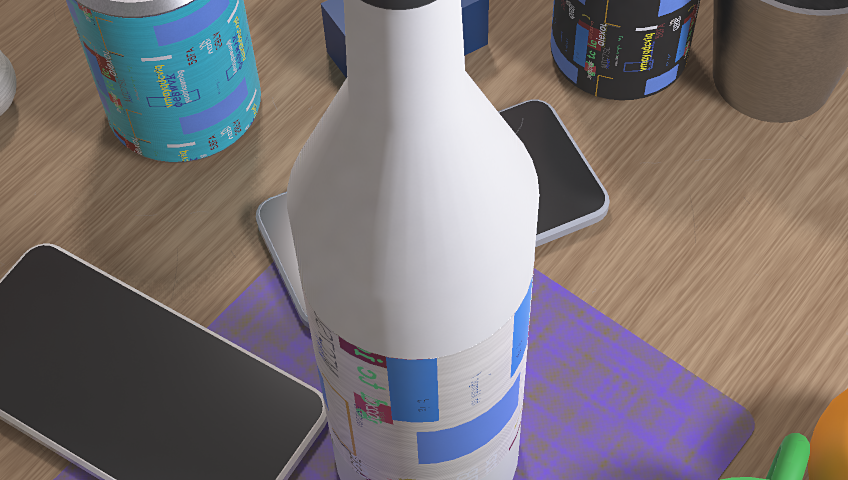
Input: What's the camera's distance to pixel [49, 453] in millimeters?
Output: 584 millimetres
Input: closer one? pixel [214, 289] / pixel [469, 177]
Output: pixel [469, 177]
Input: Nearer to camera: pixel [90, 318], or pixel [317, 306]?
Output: pixel [317, 306]
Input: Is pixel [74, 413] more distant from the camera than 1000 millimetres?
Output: no
